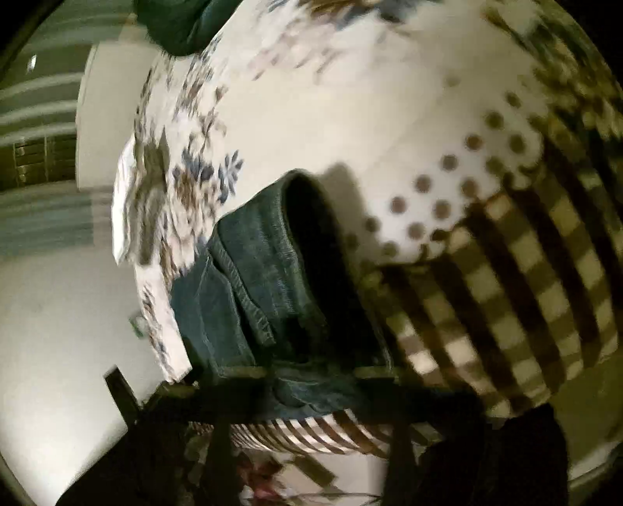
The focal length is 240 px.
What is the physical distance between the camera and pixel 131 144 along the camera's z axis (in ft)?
1.605

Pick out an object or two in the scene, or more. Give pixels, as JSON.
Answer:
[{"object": "floral blanket", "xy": [350, 109]}]
